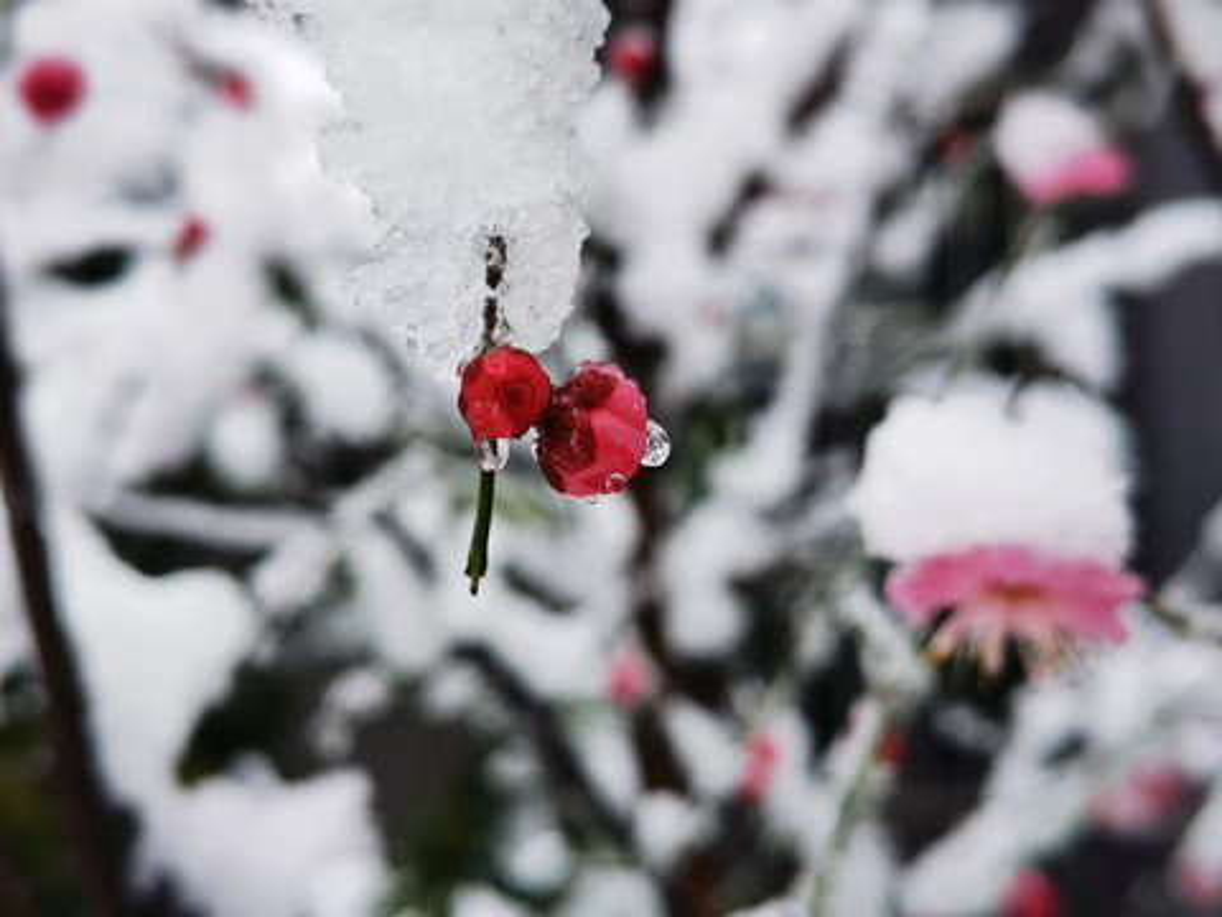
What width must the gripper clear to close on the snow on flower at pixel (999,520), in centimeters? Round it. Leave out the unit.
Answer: 3
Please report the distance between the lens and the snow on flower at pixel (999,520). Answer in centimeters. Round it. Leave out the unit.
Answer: 17
